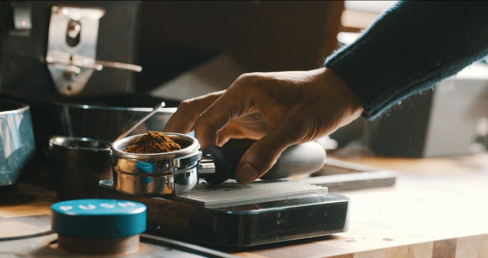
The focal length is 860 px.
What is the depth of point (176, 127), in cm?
83.4
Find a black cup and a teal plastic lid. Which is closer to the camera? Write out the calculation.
Black cup: at (79, 166), depth ≈ 76.5 cm
Teal plastic lid: at (98, 218), depth ≈ 62.0 cm
Depths: 62.0 < 76.5
Closer: teal plastic lid
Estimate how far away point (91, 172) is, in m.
0.77
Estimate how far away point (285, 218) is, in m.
0.69
